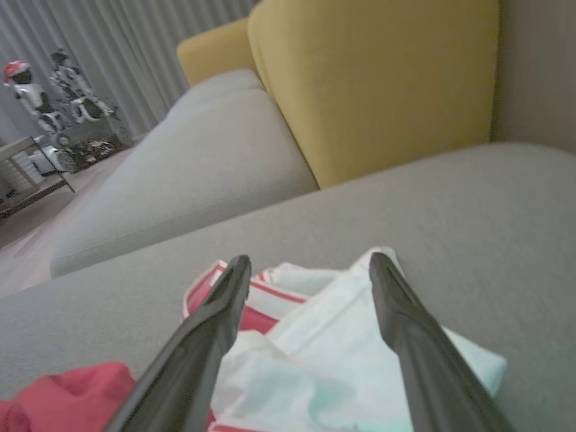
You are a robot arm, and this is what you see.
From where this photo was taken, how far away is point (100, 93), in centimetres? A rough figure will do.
Roughly 333 cm
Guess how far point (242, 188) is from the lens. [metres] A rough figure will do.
Roughly 0.56 m
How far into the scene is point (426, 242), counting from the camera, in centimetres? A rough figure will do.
Roughly 25 cm
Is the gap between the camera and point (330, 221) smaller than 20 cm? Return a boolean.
False
